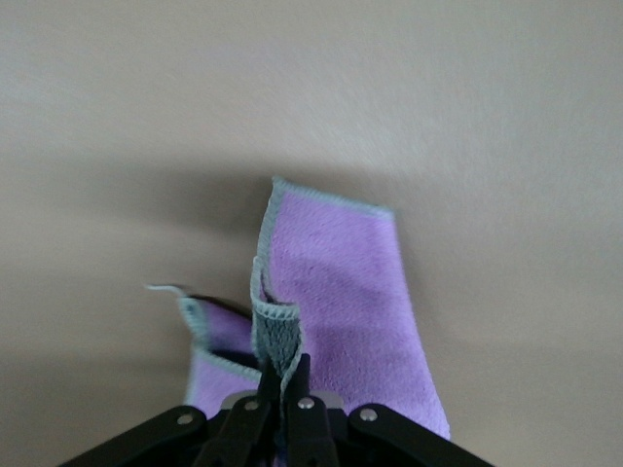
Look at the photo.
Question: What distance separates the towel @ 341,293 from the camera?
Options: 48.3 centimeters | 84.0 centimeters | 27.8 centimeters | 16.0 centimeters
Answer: 16.0 centimeters

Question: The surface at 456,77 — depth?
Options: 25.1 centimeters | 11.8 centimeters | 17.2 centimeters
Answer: 17.2 centimeters

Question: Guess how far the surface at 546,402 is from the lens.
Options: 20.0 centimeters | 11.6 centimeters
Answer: 20.0 centimeters

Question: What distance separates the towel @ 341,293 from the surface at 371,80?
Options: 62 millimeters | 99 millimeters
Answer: 99 millimeters

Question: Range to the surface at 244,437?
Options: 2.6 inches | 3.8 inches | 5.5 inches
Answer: 3.8 inches

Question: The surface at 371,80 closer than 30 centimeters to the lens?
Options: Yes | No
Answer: Yes

